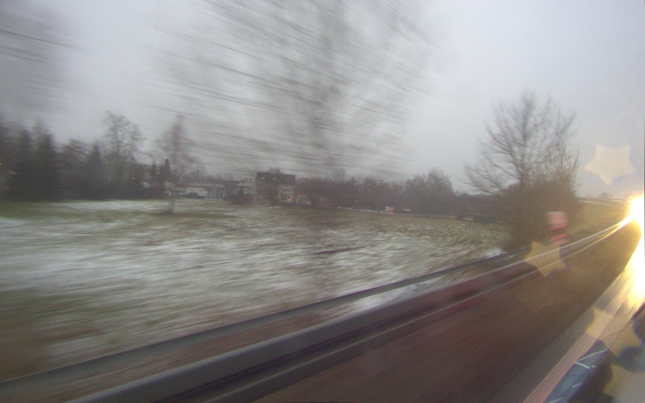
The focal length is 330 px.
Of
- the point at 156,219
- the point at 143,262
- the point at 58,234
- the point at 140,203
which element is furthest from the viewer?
the point at 140,203

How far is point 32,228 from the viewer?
22058 millimetres

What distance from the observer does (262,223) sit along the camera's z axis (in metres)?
7.74

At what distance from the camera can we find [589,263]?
8.21m

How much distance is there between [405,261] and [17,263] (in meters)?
17.6

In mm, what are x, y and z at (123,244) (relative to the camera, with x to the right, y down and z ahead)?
(-10931, 2557, 18721)

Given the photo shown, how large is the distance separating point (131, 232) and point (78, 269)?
10.9 m

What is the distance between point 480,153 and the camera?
22229 mm

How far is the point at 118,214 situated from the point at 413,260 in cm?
3194

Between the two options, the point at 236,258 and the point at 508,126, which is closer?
the point at 236,258

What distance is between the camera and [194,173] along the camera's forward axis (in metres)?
4.25

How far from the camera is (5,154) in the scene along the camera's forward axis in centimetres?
795

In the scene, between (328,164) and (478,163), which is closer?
(328,164)

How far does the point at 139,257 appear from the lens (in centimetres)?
1596

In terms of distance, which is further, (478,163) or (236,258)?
(478,163)

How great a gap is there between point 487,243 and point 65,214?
135ft

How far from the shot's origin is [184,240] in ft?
69.7

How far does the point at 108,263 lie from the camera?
14452mm

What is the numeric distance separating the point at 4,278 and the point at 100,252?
5025mm

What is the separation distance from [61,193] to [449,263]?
62.2m

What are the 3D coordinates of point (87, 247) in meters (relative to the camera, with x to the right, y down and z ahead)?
(-11.91, 2.46, 17.22)

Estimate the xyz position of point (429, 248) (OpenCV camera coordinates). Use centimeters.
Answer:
(840, 369, 2526)

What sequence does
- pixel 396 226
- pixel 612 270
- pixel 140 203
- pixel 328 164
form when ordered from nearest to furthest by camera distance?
pixel 328 164 < pixel 612 270 < pixel 396 226 < pixel 140 203
